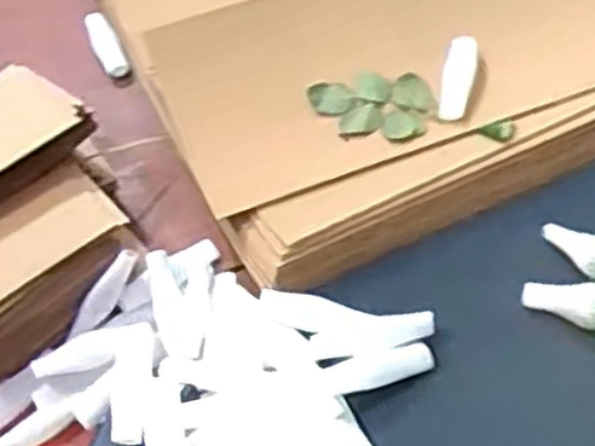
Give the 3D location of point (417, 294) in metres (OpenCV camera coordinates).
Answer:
(0.089, 0.053, 0.651)

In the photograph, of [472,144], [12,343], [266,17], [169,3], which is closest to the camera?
[12,343]

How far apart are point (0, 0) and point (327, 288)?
1.890 feet

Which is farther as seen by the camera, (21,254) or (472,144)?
(472,144)

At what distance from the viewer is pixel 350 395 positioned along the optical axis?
23.65 inches

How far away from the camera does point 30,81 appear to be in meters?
0.73

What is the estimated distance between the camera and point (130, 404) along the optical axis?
0.61 m

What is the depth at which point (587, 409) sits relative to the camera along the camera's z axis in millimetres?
606

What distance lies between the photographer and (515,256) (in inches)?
26.48

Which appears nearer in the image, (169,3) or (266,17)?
(266,17)

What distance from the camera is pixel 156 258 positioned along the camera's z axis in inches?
27.99

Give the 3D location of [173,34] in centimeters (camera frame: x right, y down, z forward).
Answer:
(-12.0, -18.2, 86.6)

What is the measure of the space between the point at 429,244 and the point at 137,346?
9.18 inches

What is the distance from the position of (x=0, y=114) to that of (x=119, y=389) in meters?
0.24

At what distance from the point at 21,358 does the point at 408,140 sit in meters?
0.35

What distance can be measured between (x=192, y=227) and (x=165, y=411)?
0.681 feet

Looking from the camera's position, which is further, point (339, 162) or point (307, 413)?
point (339, 162)

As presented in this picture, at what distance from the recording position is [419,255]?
0.67 meters

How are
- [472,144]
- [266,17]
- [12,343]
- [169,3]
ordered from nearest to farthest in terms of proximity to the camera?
[12,343]
[472,144]
[266,17]
[169,3]

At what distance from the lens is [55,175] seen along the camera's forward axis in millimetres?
703

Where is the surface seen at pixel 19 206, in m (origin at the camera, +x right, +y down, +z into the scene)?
(-0.214, -0.013, 0.684)

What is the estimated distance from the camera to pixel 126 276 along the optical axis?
692 millimetres

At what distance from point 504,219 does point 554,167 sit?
0.06m
